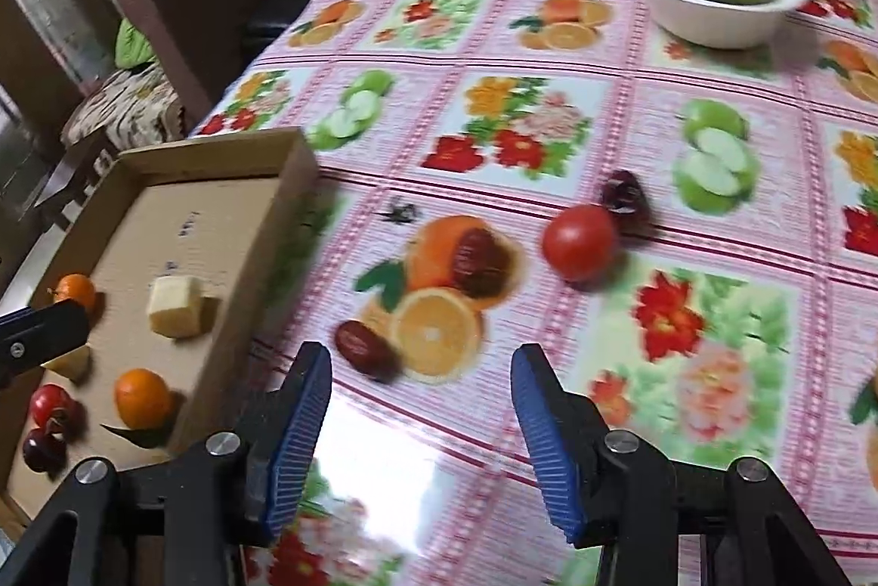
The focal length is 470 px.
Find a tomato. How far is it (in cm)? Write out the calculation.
Location: (579, 243)
Edge pixels: (558, 214), (606, 271)
Apparent span = sqrt((606 - 558)**2 + (271 - 214)**2) = 75 px
Actual span ~ 3.2 cm
Distance = focal length * actual span / apparent span = 470 * 3.2 / 75 = 20.1 cm
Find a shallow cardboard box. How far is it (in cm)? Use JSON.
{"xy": [210, 209], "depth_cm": 30.6}
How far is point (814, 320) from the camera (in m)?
0.14
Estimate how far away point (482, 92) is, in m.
0.30
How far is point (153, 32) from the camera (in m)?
1.10
